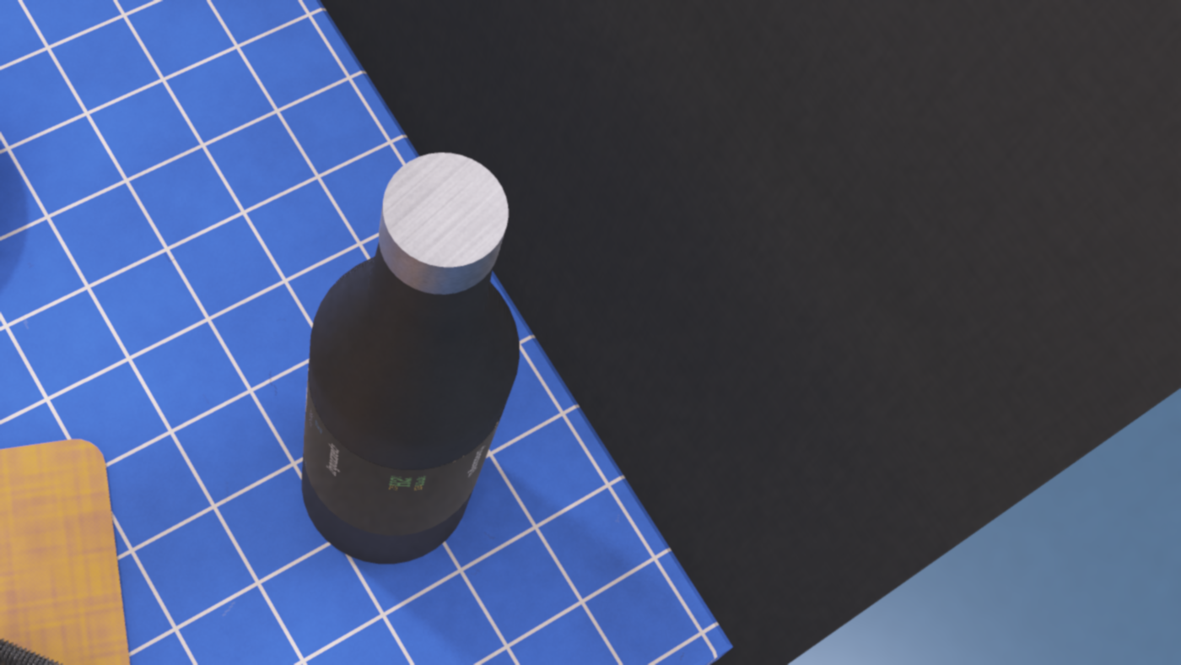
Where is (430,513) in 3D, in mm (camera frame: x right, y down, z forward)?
(-51, 58, 575)

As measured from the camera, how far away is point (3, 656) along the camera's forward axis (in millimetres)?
582

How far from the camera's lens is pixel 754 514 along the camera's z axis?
0.940m

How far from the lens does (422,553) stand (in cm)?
62.6

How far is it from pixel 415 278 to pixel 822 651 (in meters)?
1.085

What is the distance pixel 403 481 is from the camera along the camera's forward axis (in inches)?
21.00

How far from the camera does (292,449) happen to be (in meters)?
0.638

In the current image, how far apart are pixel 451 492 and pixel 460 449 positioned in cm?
4.9

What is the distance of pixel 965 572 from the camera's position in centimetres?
150.1

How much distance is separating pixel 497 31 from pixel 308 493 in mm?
392

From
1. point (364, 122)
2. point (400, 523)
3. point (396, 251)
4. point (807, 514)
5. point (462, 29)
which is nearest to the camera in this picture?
point (396, 251)

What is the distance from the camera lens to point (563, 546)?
0.642 m

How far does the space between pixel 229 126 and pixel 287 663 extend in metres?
0.206

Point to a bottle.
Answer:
(410, 367)

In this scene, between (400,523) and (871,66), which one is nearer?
(400,523)

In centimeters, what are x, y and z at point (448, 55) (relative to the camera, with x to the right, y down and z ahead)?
(-8.1, -15.7, 101.7)

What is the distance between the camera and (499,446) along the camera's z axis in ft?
2.136
